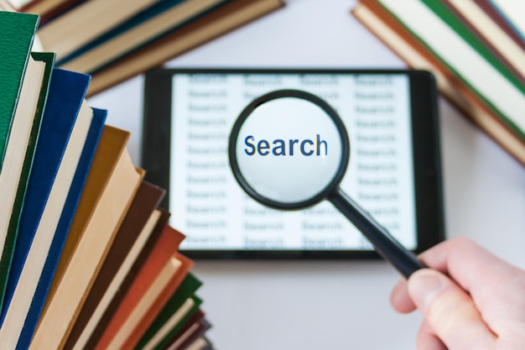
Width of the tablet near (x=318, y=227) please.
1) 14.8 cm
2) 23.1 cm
1
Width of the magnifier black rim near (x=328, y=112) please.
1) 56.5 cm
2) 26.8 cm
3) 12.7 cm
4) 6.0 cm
4
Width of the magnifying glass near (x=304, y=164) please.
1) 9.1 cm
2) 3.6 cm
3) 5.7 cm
3
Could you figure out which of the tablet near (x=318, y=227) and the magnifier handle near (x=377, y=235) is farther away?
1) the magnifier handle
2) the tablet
2
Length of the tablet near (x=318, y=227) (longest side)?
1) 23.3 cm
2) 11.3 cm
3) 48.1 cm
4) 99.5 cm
1
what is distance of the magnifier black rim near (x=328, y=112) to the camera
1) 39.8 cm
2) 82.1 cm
1
